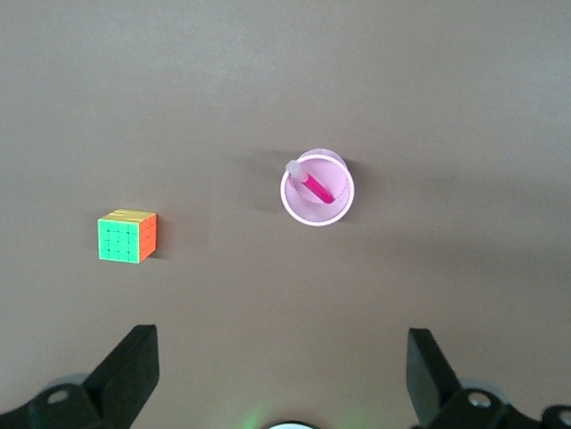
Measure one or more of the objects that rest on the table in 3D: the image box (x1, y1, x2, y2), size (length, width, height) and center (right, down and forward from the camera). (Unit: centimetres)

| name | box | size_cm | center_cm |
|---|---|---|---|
| rubik's cube | [98, 209, 158, 264] | [6.8, 6.7, 5.8] | [-22.4, 2.5, 63.4] |

